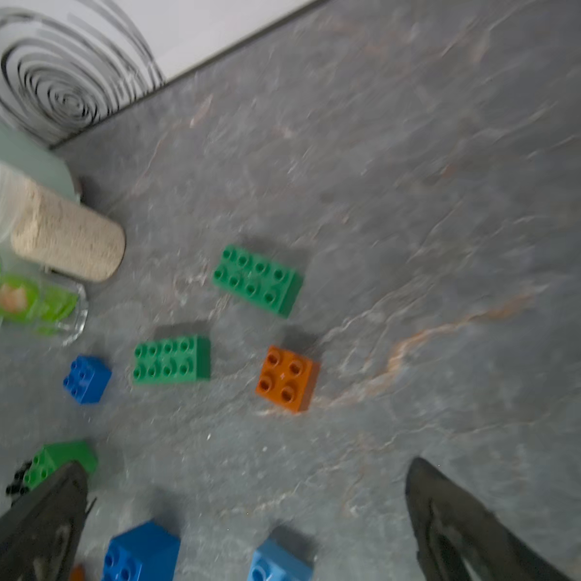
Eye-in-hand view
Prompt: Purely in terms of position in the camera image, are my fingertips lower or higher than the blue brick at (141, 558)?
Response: higher

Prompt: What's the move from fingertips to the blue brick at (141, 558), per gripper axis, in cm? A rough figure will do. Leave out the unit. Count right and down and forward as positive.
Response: -7, +15, +5

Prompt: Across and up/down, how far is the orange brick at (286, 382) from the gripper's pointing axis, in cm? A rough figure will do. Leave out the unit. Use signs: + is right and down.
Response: +2, +5

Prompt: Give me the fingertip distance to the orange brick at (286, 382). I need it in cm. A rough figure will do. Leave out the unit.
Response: 12

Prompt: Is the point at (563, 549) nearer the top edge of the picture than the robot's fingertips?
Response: no

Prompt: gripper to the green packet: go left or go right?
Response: left

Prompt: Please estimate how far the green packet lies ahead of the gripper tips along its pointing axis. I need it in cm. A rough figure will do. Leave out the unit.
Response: 21

